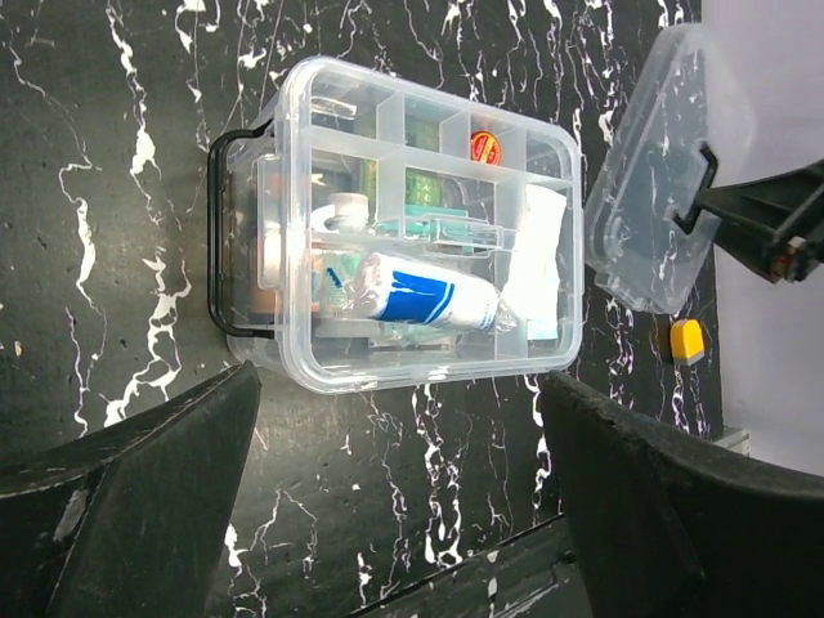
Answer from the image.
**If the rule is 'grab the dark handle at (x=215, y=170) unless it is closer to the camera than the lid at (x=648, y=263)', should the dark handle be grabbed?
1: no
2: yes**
1

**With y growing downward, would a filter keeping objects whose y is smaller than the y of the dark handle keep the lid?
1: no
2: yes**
1

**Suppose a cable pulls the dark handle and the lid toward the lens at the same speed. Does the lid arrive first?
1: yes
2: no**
2

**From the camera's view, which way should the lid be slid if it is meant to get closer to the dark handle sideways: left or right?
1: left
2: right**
1

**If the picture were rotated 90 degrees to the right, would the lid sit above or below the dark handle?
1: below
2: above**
1

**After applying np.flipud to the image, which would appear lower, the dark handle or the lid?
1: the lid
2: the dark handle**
2

